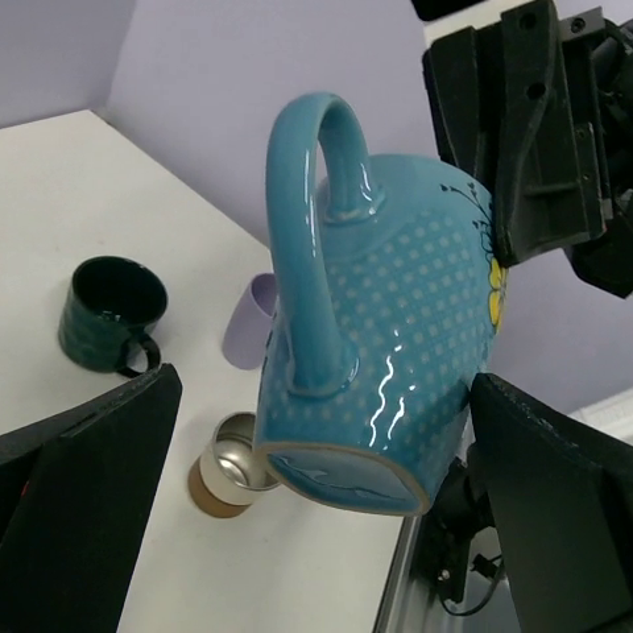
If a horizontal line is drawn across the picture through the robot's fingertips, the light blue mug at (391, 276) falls above it.
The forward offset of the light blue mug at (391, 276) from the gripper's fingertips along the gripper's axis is 2.1 cm.
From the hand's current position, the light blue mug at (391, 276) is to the right.
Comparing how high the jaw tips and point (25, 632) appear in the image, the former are higher.
